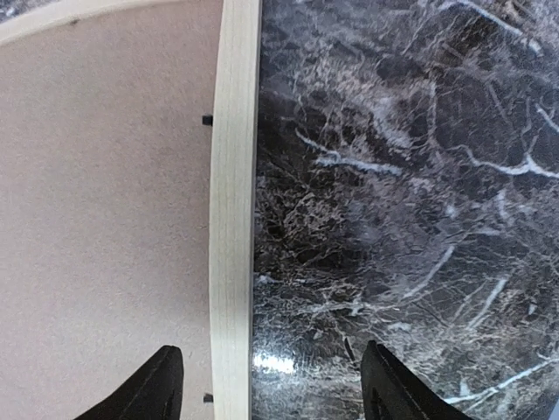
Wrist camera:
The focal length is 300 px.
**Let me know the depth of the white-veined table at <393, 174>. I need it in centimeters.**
I'd estimate 15.1 cm.

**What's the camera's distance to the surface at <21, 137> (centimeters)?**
Around 15.2 cm.

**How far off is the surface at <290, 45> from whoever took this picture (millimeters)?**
150 mm, roughly.

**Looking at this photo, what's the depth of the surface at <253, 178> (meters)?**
About 0.150 m.

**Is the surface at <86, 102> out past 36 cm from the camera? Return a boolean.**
false

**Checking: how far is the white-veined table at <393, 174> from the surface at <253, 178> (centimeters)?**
Close to 7.5 cm.

